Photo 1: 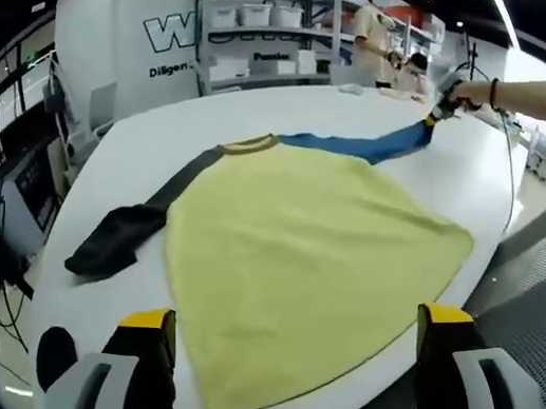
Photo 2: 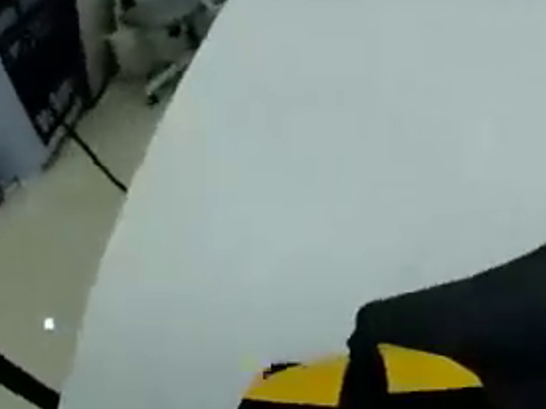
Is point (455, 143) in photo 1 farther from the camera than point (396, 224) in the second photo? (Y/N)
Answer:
Y.
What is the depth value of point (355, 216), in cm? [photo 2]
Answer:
21.6
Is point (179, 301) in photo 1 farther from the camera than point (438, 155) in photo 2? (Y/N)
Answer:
N.
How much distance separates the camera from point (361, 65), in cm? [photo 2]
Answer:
32.9
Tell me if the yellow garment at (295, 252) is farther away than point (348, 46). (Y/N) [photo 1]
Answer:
N.
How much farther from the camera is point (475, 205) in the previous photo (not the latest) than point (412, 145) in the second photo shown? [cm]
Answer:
4.2
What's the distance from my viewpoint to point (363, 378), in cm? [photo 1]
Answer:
12.6
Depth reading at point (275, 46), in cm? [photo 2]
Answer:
38.8
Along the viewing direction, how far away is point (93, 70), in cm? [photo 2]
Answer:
200.6
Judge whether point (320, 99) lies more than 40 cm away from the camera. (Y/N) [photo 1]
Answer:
Y.
